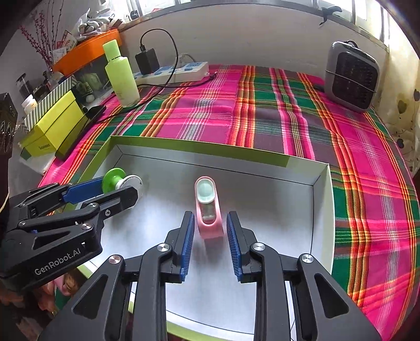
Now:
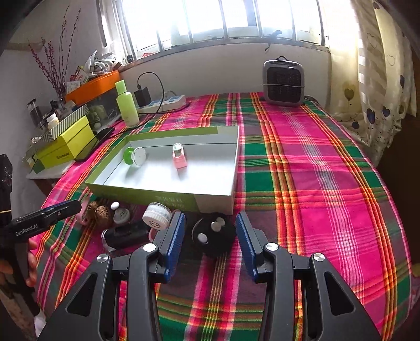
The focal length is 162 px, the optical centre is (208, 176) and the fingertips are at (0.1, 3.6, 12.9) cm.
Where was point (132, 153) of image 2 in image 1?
[118, 184]
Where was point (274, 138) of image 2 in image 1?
[355, 180]
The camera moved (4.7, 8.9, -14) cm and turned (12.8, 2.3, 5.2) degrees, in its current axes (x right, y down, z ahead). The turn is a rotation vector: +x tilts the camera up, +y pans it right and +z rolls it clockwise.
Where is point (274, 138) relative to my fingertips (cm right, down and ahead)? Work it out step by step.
Same point in image 1: (355, 180)
Lens distortion: too large to triangulate
Estimated depth ~ 27.6 cm
Right of the camera ~ 12.1 cm
Down from the camera ~ -7.0 cm
From the fingertips = (right, down, depth) - fingertips = (12.1, -7.0, 27.6) - (0.1, 3.6, 12.9) = (12.0, -10.6, 14.7) cm
Between the fingers? no
